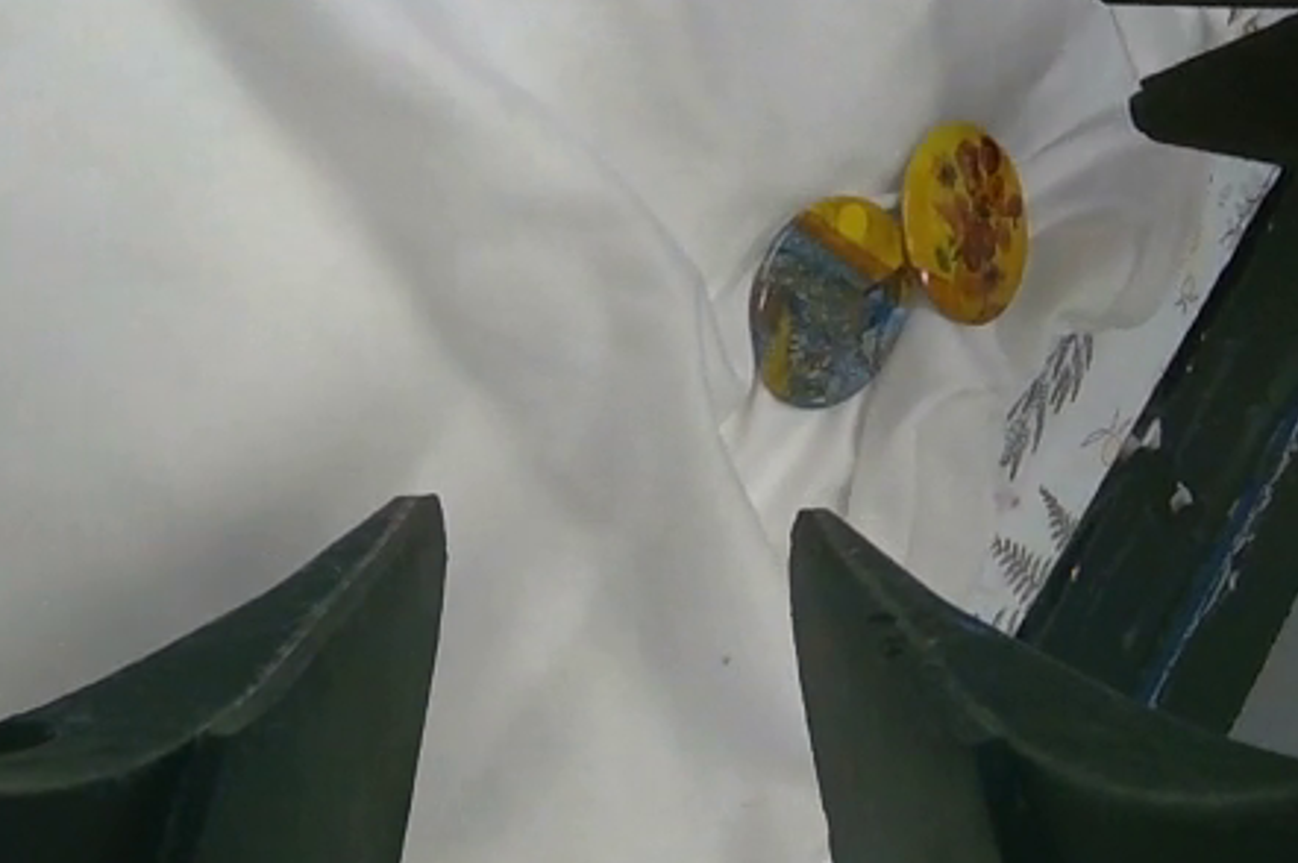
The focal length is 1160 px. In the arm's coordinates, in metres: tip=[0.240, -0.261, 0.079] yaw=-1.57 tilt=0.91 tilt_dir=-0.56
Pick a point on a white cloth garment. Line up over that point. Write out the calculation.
White cloth garment: at (277, 101)
Going straight down, the gripper lands at: (426, 455)
Gap right in the image ≈ -0.025 m
Gap up in the image ≈ 0.057 m
Image right, in the arm's axes = (cos(yaw), sin(yaw)) = (cos(-1.57), sin(-1.57)) = (0.001, -1.000)
Image up, in the arm's axes = (-sin(yaw), cos(yaw)) = (1.000, 0.001)
Move = gap right × image right + gap up × image up = -0.025 × (0.001, -1.000) + 0.057 × (1.000, 0.001) = (0.057, 0.025) m
Goal = tip + move = (0.240, -0.261) + (0.057, 0.025) = (0.297, -0.236) m
Length of the move = √(0.057² + 0.025²) = 0.062 m
Lined up before the move (within 0.02 m)? 0.062 ≥ 0.02, so no
